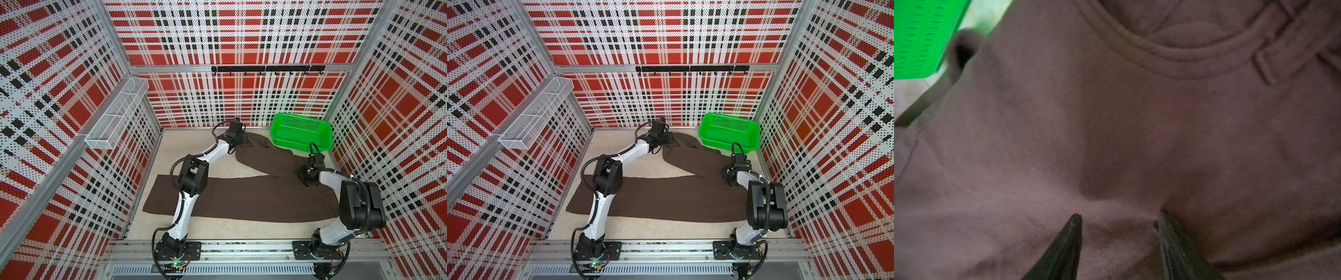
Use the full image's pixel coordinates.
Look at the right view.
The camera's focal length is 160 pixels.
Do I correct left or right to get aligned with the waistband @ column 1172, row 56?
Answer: right
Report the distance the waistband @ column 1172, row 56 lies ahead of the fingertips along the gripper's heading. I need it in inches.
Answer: 1.5 inches
